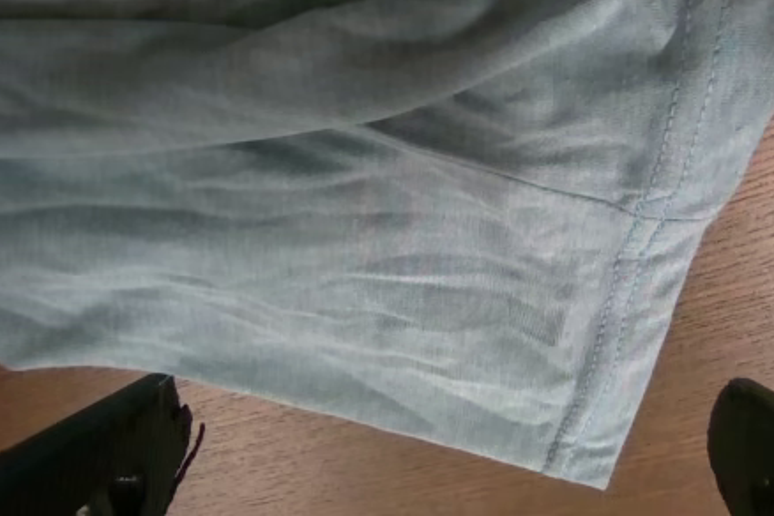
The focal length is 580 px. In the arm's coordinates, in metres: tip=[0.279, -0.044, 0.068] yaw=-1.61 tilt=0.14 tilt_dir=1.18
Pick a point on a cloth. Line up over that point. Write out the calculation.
Cloth: pixel (324, 128)
Going straight down, the gripper lands at: (481, 224)
Offset right in the image ≈ -0.044 m
Offset up in the image ≈ 0.026 m
Image right, in the arm's axes = (cos(yaw), sin(yaw)) = (cos(-1.61), sin(-1.61)) = (-0.039, -0.999)
Image up, in the arm's axes = (-sin(yaw), cos(yaw)) = (0.999, -0.039)
Move = offset right · image right + offset up · image up = -0.044 · (-0.039, -0.999) + 0.026 · (0.999, -0.039) = (0.028, 0.043) m
Target = tip + move = (0.279, -0.044) + (0.028, 0.043) = (0.307, -0.001) m
Length of the move = √(0.028² + 0.043²) = 0.051 m
Lined up to begin with (within 0.02 m)? 0.051 ≥ 0.02, so no
